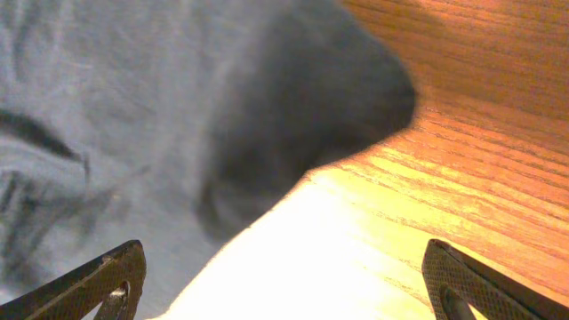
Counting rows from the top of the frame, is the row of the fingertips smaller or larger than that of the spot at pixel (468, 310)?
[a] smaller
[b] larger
[a] smaller
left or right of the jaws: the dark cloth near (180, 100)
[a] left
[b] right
[a] left
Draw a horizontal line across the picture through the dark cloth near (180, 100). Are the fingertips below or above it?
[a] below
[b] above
[a] below
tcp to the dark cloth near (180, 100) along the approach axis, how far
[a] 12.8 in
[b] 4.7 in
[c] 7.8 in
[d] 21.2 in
[b] 4.7 in
